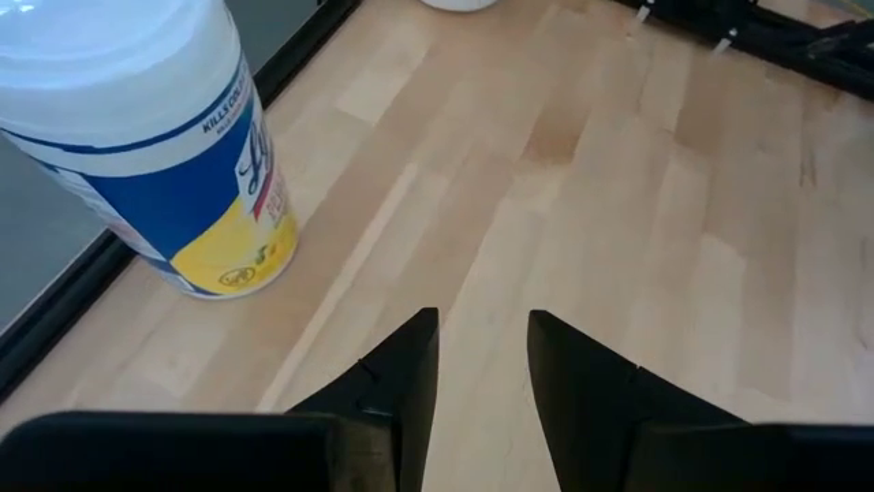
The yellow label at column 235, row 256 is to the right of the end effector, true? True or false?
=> False
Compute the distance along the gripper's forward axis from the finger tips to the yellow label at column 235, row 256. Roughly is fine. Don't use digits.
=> Seventeen centimetres
